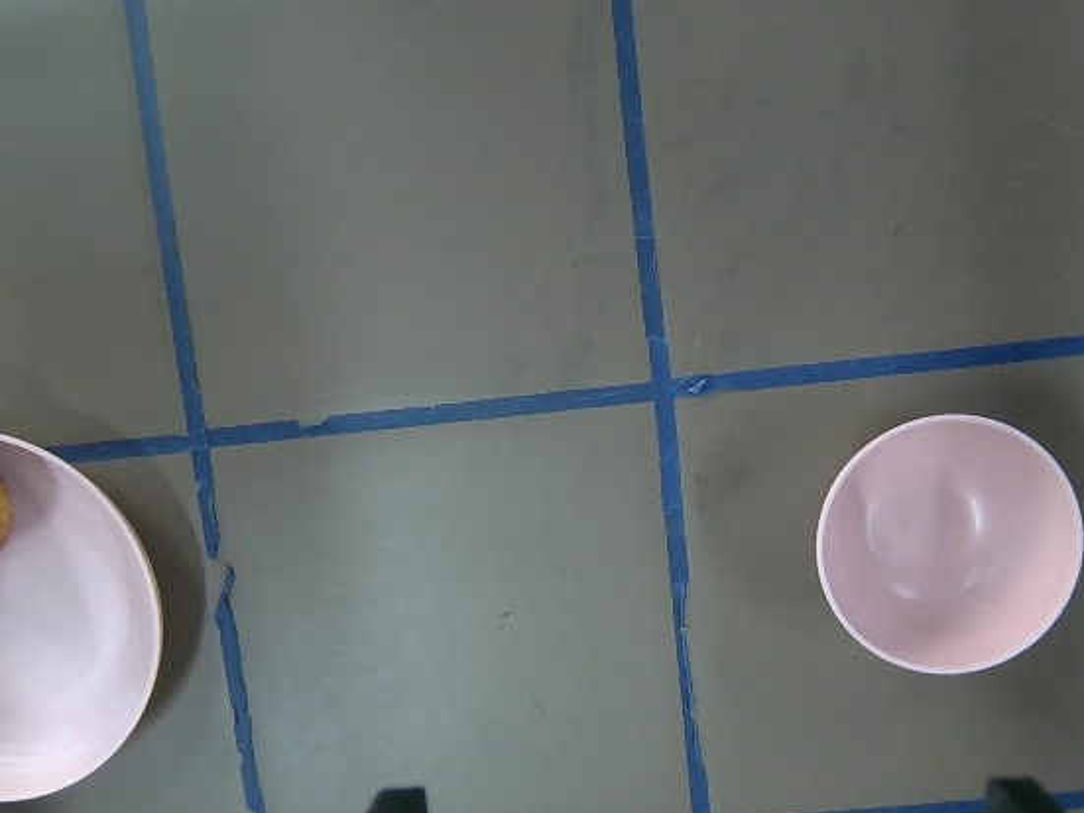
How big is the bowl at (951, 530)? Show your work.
True span ≈ 11.9 cm
Edge pixels: (817, 543), (1083, 543)
Apparent span = 1083 − 817 = 266 px
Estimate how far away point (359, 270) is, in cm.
46.1
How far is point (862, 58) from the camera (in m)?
0.44
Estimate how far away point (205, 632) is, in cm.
48.8
